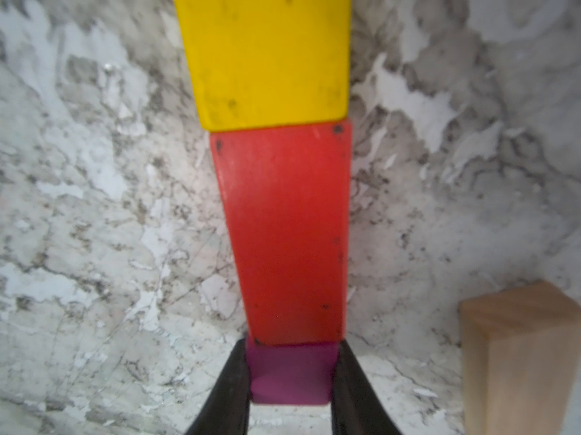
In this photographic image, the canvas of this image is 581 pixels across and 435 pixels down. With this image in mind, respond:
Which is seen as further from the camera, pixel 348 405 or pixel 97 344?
pixel 97 344

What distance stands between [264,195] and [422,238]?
54 millimetres

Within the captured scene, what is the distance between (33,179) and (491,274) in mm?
145

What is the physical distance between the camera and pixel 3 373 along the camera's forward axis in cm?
10.5

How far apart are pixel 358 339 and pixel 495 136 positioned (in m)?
0.08

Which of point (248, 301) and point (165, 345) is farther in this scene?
point (165, 345)

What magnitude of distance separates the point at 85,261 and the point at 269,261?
6.5cm

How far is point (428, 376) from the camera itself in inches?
4.25

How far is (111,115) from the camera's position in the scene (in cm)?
6.1

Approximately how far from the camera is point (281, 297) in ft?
0.22

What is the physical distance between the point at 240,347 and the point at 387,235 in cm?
6.2

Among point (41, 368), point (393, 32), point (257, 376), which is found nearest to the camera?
point (393, 32)

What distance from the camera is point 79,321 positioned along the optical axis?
0.09 meters

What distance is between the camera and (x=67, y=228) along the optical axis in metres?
0.07

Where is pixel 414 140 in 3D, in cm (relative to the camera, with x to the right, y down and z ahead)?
(3.2, -1.9, 6.5)

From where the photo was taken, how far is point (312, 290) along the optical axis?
0.217 feet

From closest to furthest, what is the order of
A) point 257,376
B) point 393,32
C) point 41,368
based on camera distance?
point 393,32 < point 257,376 < point 41,368

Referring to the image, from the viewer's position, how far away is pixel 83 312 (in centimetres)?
9.0

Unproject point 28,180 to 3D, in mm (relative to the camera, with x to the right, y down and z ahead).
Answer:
(-75, -10, 67)

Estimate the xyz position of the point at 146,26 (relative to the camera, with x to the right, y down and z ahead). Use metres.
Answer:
(-0.032, -0.039, 0.053)

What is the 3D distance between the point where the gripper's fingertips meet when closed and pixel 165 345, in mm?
49

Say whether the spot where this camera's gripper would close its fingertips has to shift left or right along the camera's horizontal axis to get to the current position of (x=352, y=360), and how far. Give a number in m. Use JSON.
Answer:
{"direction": "right", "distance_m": 0.022}

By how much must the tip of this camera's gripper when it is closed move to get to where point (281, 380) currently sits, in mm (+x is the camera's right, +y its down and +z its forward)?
(-1, 1, -13)

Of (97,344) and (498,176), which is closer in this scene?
(498,176)

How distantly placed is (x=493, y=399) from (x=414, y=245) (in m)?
0.07

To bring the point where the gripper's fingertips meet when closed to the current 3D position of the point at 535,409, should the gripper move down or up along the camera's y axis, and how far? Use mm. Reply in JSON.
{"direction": "down", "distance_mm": 18}

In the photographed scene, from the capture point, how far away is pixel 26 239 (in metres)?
0.08
